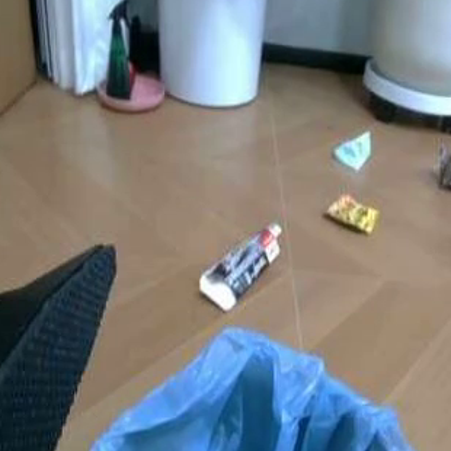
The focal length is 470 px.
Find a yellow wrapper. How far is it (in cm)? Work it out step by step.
Pixel: (348, 211)
Endpoints: (333, 203), (375, 225)
Size in the image = sqrt((375 - 333)^2 + (225 - 203)^2) = 47 px
Actual size: about 10.9 cm
Distance = focal length * actual size / size in the image = 470 * 10.9 / 47 = 109.0 cm
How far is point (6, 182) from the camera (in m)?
1.075
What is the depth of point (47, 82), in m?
1.538
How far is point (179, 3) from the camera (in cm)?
143.9
